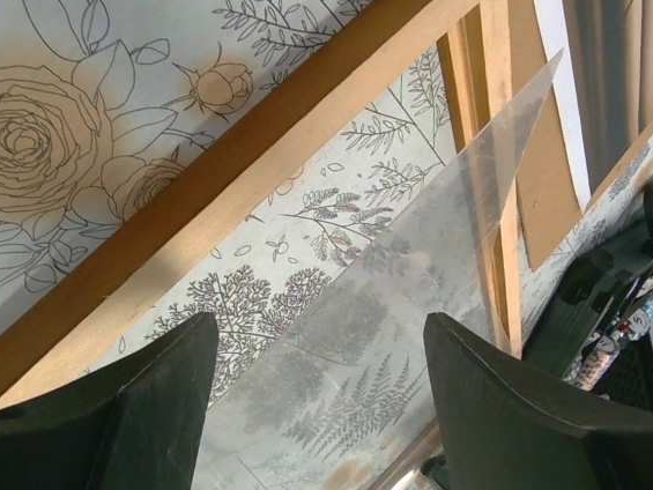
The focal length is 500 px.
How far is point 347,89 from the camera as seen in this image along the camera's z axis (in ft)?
0.526

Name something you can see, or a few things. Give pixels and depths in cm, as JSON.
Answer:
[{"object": "pane", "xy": [381, 319], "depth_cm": 29.7}]

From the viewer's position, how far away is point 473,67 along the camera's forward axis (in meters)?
0.202

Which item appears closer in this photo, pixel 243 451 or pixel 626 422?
pixel 626 422

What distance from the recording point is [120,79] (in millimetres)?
130

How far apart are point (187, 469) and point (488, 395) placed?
0.073m

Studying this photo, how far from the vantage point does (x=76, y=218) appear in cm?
14.2

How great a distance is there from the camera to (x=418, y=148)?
0.230 m

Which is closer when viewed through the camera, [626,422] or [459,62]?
[626,422]

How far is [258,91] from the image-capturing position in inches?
6.25

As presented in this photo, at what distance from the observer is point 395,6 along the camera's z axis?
16.1cm

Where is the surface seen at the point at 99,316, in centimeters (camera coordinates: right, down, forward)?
(-6.7, 2.1, 14.7)

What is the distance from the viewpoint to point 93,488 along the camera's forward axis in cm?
7.0

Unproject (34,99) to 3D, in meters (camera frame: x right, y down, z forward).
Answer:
(-0.070, -0.035, 0.120)

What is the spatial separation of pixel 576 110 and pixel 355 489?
0.365m

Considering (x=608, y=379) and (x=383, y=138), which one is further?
(x=608, y=379)

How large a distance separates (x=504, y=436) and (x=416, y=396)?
1.147ft

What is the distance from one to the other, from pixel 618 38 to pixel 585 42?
43 millimetres
